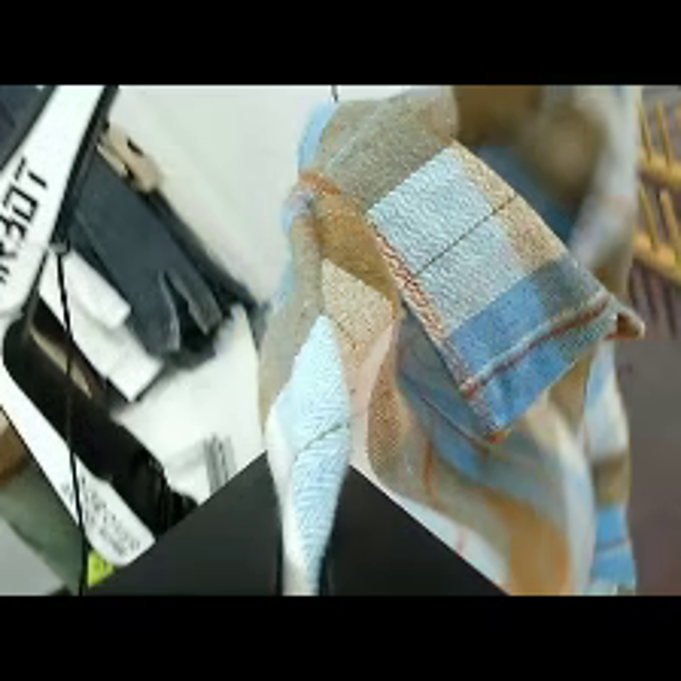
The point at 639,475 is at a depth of 0.593 m.
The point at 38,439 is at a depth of 0.604 m.
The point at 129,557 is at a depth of 0.661 m.
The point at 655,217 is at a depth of 0.809 m.
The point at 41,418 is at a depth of 0.595 m.
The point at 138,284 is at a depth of 1.101 m.
